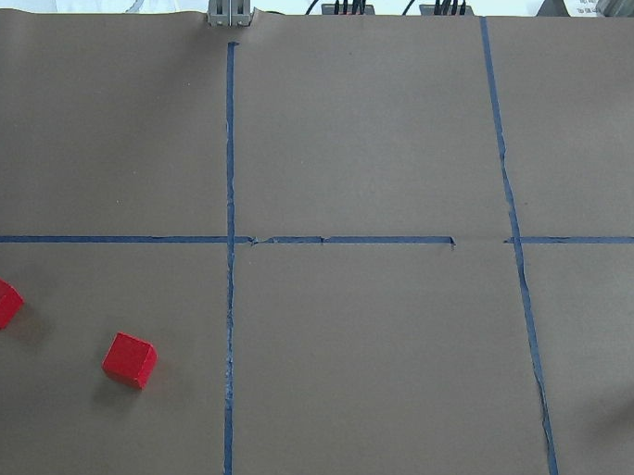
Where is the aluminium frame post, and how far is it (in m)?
(229, 6), 0.994 m
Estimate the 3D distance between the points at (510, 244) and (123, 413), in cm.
57.1
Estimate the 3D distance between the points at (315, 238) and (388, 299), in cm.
13.2
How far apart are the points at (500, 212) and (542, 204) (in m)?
0.066
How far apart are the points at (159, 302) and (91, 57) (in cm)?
43.1
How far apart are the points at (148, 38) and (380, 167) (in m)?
0.422
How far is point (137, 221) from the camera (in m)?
0.905
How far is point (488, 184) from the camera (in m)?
0.933
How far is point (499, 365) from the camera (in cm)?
83.6
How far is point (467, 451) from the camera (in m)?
0.797
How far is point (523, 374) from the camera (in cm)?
83.1
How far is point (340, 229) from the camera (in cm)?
90.0
